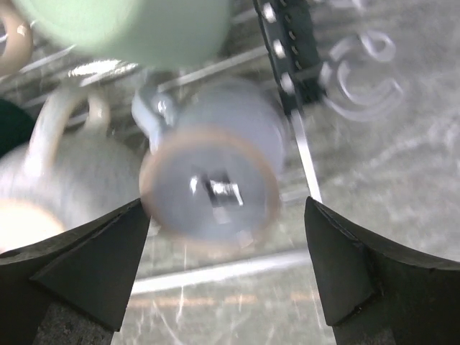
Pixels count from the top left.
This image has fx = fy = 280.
**Question:** The cup seen at (159, 34) - right of the hand or not? (yes/no)
**Answer:** No.

**Question:** How far do the arm's fingertips sit from the handle seen at (58, 108) in centimetres?
**Answer:** 11.3

